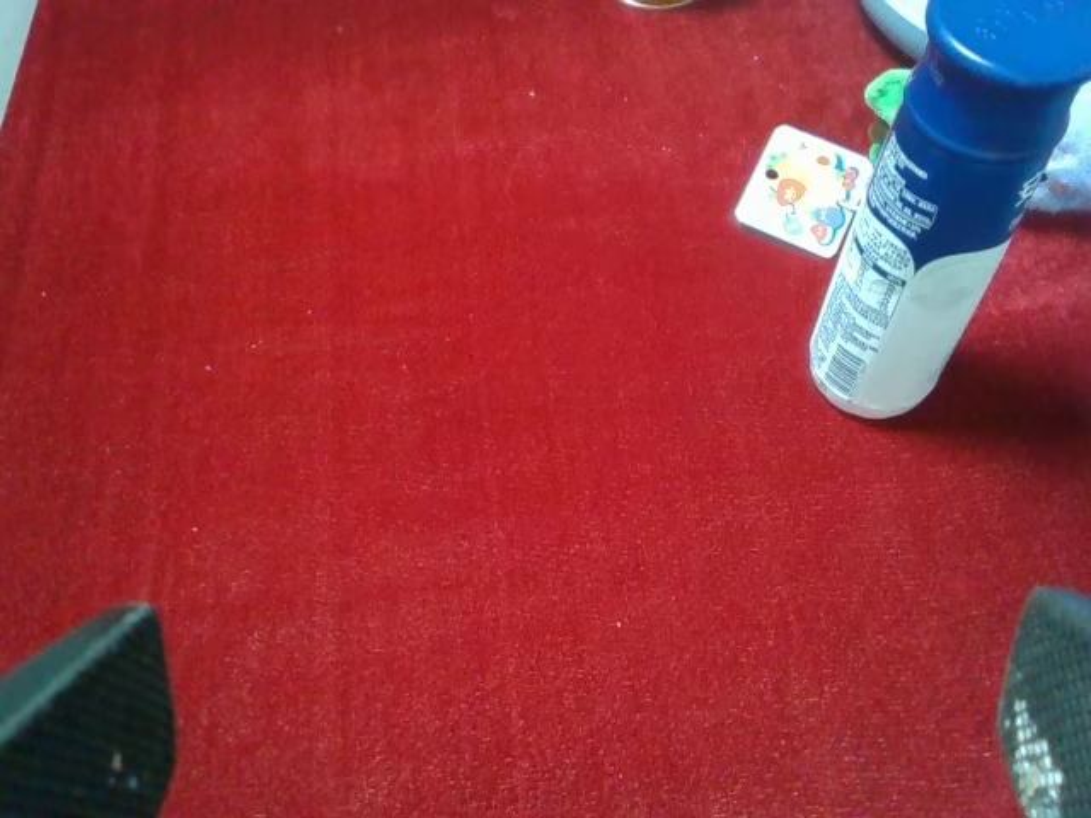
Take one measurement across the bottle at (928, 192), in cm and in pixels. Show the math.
Real size ≈ 4.6 cm
Opposite edges: (873, 173), (1016, 223)
Size in pixels = √((1016 - 873)² + (223 - 173)²) = 151 px
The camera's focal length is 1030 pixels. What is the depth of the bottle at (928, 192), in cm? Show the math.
Depth = focal length × real size / size in pixels = 1030 × 4.6 / 151 = 31.4 cm
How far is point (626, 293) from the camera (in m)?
0.452
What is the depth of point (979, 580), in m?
0.383
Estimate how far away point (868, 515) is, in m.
0.397
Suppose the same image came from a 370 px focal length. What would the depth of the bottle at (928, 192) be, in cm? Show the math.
Depth = focal length × real size / size in pixels = 370 × 4.6 / 151 = 11.3 cm
